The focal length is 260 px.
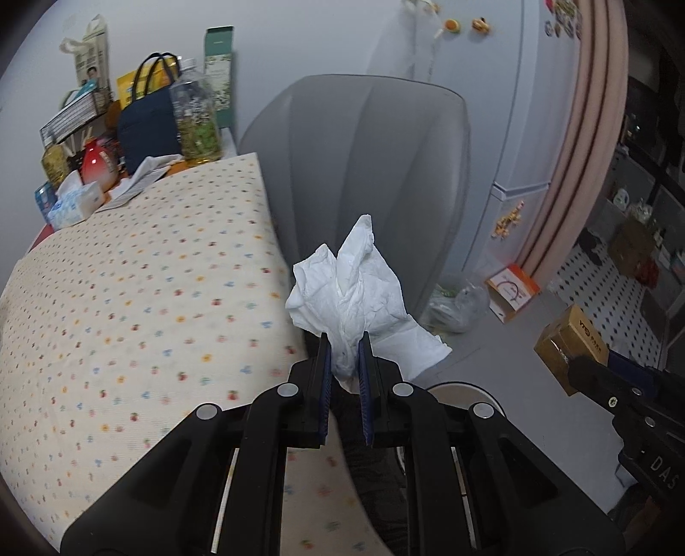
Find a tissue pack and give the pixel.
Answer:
[75, 203]

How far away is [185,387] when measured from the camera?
15.4cm

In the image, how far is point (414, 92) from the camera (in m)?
0.336

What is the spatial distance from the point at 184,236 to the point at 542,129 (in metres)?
1.021

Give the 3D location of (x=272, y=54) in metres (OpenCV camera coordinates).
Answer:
(-0.233, -0.735, 0.633)

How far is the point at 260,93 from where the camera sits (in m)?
0.718

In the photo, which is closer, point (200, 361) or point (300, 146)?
point (200, 361)

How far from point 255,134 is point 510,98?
0.721 meters

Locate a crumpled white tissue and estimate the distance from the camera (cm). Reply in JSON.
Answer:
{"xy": [351, 287], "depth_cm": 12.1}

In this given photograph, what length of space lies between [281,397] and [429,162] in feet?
1.102

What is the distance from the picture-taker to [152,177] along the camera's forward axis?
41.7 cm

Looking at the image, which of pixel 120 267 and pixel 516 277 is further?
pixel 516 277

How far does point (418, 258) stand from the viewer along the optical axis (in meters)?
0.348

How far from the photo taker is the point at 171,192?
366mm

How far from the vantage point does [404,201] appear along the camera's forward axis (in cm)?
36.9

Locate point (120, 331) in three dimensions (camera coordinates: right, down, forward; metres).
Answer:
(-0.210, 0.055, 0.180)

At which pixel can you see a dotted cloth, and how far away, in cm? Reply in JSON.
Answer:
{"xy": [129, 300], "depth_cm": 20.6}

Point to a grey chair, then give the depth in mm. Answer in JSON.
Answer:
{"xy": [368, 171], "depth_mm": 422}

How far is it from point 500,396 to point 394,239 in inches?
33.49

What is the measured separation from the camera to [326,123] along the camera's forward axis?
1.455 feet

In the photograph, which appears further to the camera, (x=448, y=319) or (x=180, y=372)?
(x=448, y=319)
